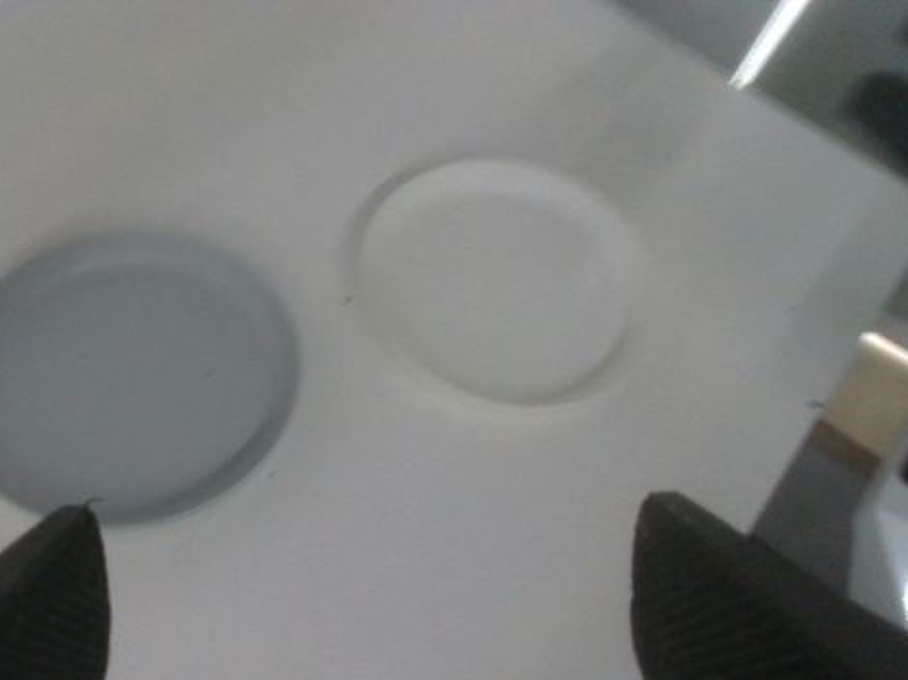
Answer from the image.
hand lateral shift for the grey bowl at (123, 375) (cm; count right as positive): -12.7
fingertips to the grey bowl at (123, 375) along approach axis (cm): 35.8
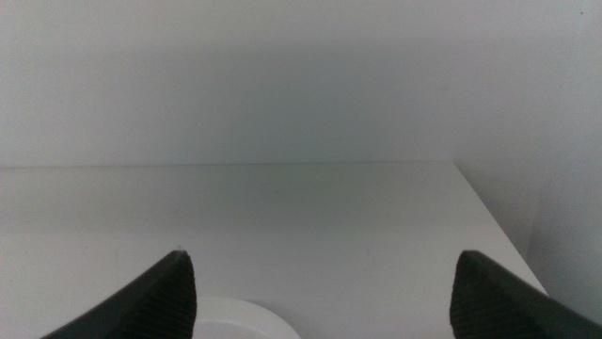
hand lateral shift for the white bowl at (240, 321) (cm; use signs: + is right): -5.9
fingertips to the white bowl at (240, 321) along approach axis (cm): 19.3
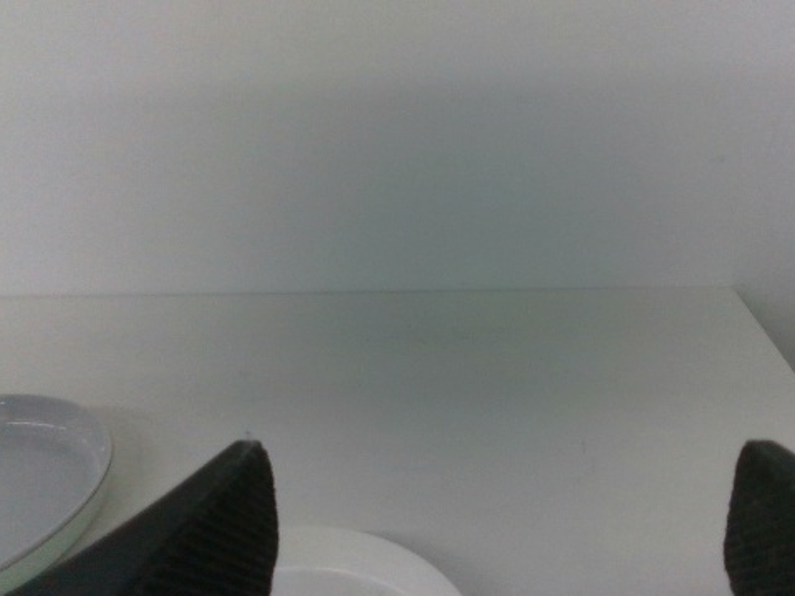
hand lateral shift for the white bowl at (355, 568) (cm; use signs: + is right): -5.9
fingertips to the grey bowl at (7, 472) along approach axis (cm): 26.8
